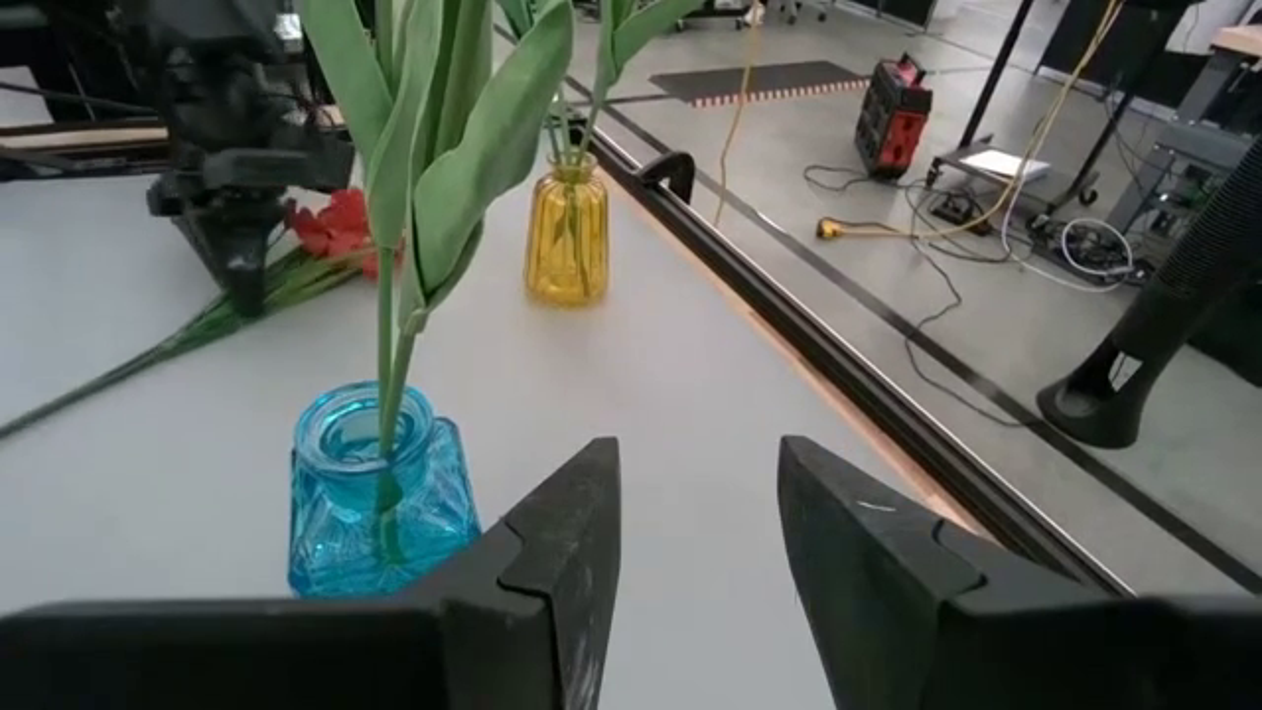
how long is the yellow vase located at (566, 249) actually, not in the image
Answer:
Looks like 10.8 cm.
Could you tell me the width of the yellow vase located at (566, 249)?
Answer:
Best guess: 5.8 cm.
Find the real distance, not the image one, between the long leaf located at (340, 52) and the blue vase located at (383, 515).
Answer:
Around 15.1 cm.
